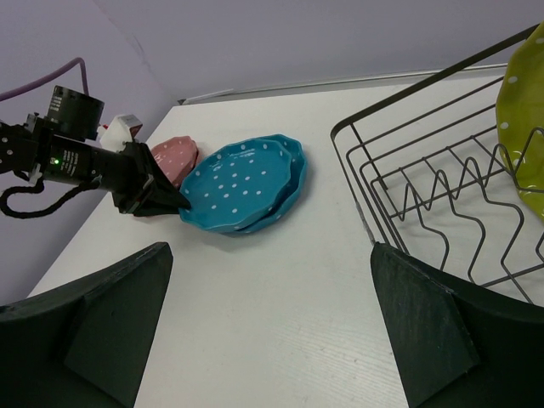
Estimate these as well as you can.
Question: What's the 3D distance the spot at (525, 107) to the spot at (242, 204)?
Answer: The distance is about 13.9 inches.

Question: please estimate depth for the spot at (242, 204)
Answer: The camera is 19.8 inches from the spot at (242, 204).

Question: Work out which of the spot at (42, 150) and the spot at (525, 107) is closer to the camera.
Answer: The spot at (525, 107) is closer.

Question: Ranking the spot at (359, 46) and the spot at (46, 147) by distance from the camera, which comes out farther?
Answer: The spot at (359, 46) is further.

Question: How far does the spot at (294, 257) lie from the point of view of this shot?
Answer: The depth is 17.3 inches.

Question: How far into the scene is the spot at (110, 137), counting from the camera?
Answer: It's roughly 20.2 inches from the lens.

